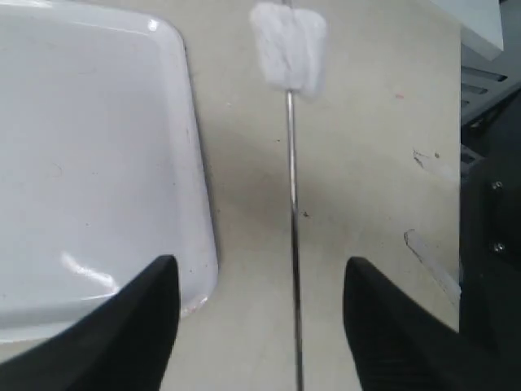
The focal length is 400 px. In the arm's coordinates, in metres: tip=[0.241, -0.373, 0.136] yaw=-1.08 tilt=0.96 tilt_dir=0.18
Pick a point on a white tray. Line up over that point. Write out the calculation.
White tray: at (103, 195)
Spot straight below the gripper: (160, 349)
Gap right in the image: about -0.049 m
Gap up in the image: about 0.092 m
Image right, in the arm's axes = (cos(yaw), sin(yaw)) = (cos(-1.08), sin(-1.08)) = (0.471, -0.882)
Image up, in the arm's axes = (-sin(yaw), cos(yaw)) = (0.882, 0.471)
Move = gap right * image right + gap up * image up = -0.049 * (0.471, -0.882) + 0.092 * (0.882, 0.471) = (0.058, 0.087) m
New position = tip + move = (0.241, -0.373) + (0.058, 0.087) = (0.299, -0.286) m
Length of the move = sqrt(0.058^2 + 0.087^2) = 0.105 m
Already lined up (within 0.02 m)? 0.105 >= 0.02, so no
